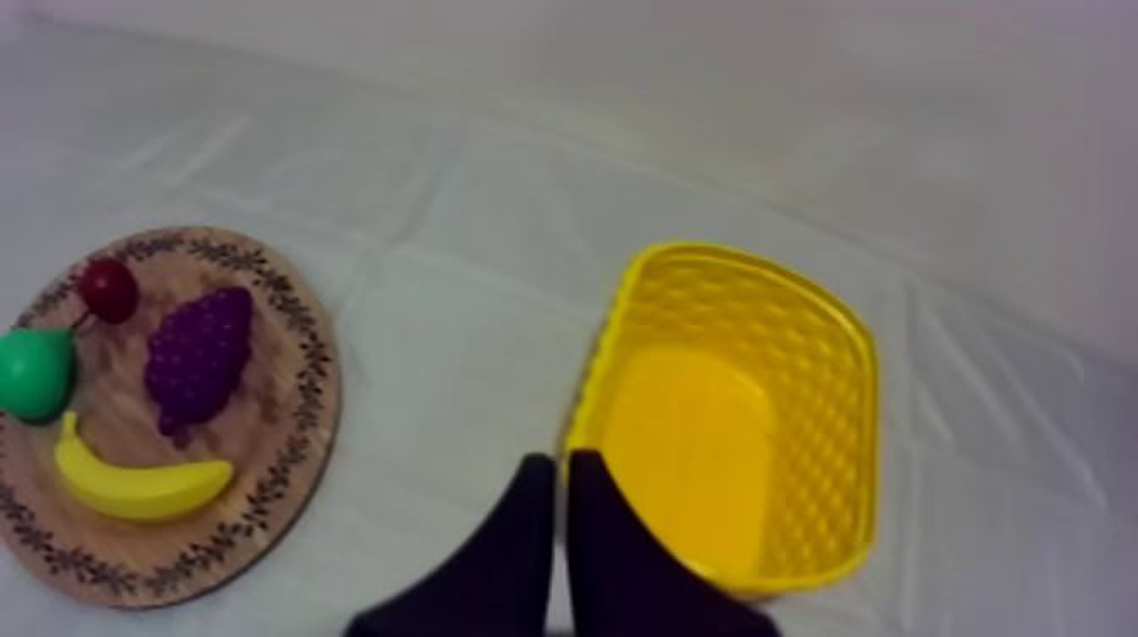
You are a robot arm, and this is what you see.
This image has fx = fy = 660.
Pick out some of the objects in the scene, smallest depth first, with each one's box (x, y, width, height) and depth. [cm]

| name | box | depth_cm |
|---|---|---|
| yellow toy banana | [54, 412, 180, 110] | 32.9 |
| green toy pear | [0, 329, 75, 95] | 33.3 |
| purple toy grapes | [144, 286, 108, 151] | 37.0 |
| red toy cherry | [78, 258, 61, 67] | 39.2 |
| round wooden plate | [0, 227, 340, 381] | 39.4 |
| yellow plastic basket | [566, 244, 311, 352] | 48.5 |

